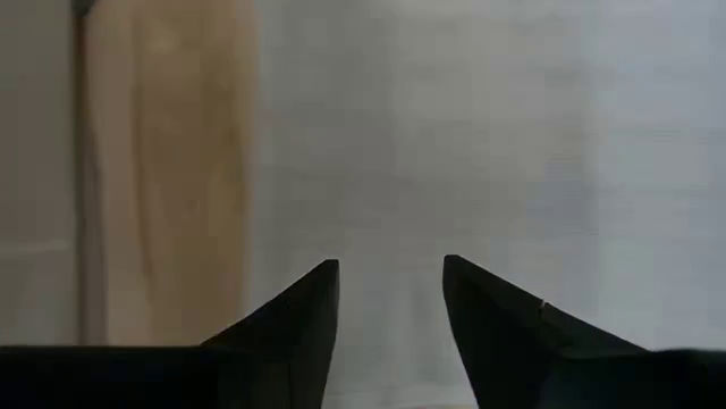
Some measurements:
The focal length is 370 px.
Which is at a greater distance from the camera, the surface at x=465, y=352 or the surface at x=500, y=75?
the surface at x=500, y=75
Camera-to-surface at x=617, y=319 range, in centimeters? A rough figure will do.
approx. 14 centimetres
Work out how far the surface at x=297, y=269 is from the camera's viewpoint. Give it in centimeters. A rough figure will do.
approx. 15 centimetres
How far away does the surface at x=349, y=283 sit from the point where this was shot, in centimeters? A rough figure will do.
approx. 15 centimetres
i need the depth for the surface at x=521, y=180
Give it in centimeters. A rough figure will do.
approx. 15 centimetres
Looking at this photo, what's the depth of the surface at x=665, y=318, in centimeters? A rough figure will do.
approx. 14 centimetres
